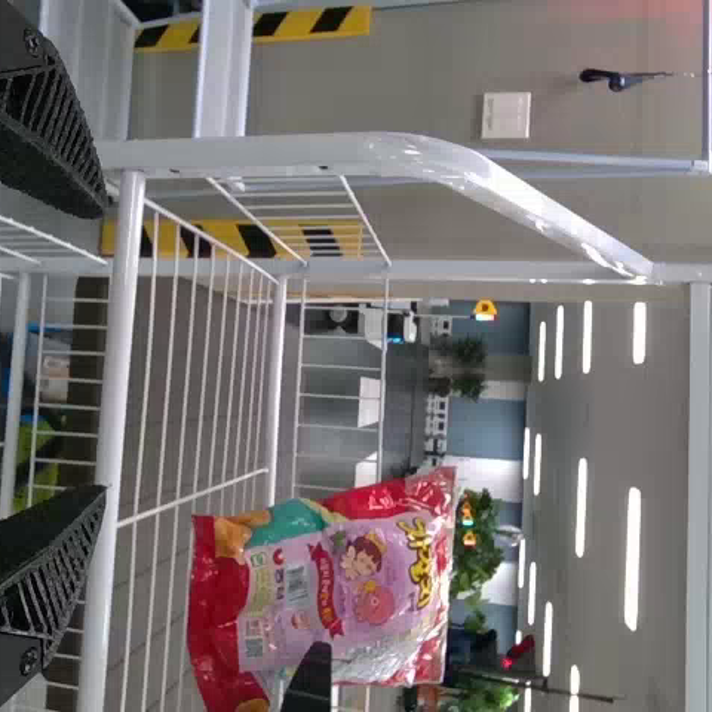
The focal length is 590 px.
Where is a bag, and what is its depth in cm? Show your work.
Position in the image: (334, 579)
Edges: (310, 500), (341, 683)
Size in the image = √((341 − 310)² + (683 − 500)²) = 186 px
Real size ≈ 13.1 cm
Depth = focal length × real size ÷ size in the image = 590 × 13.1 ÷ 186 = 41.6 cm
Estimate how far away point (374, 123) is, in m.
1.588
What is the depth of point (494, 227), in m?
1.492
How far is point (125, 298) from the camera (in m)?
0.282
